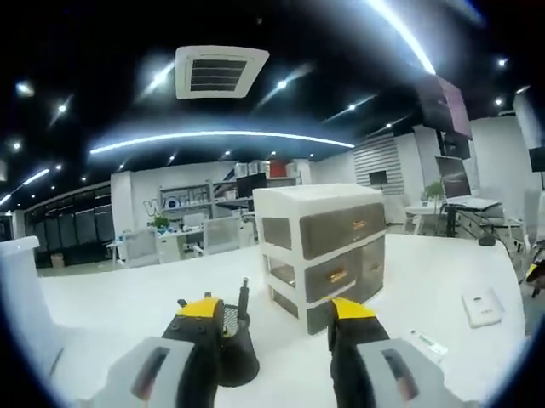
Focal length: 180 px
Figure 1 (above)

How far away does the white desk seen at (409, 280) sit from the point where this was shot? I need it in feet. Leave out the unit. 1.1
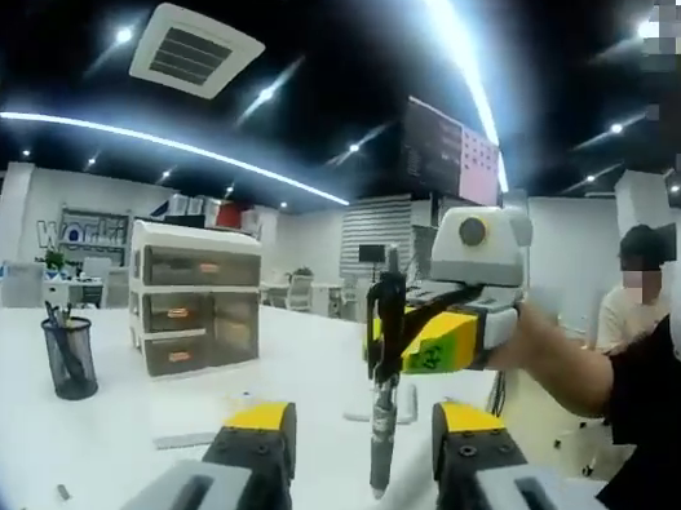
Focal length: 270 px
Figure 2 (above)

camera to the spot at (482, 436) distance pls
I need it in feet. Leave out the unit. 0.2
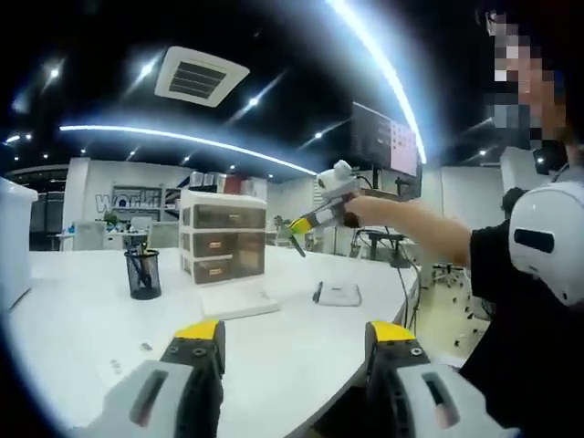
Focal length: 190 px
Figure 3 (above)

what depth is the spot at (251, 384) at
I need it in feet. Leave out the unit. 0.5
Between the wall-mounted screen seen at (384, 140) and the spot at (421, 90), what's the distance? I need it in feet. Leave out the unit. 6.7
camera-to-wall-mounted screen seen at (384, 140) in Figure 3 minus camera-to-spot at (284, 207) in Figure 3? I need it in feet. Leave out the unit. -17.3
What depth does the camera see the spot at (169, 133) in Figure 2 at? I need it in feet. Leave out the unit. 9.9
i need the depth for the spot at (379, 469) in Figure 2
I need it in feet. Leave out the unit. 0.3
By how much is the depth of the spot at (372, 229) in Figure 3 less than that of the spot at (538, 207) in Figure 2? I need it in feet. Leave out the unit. 9.8
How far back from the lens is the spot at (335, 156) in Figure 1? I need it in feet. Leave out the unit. 18.1
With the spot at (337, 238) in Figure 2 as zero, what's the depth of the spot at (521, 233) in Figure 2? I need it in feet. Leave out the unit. -18.6
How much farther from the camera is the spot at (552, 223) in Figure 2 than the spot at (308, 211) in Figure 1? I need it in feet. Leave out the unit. 11.5
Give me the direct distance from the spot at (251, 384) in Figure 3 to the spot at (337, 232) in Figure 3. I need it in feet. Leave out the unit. 17.0
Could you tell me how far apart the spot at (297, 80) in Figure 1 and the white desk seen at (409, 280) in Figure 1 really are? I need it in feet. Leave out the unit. 9.4
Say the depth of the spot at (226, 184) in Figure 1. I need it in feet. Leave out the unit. 16.7
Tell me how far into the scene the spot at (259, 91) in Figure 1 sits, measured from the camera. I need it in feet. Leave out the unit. 7.7
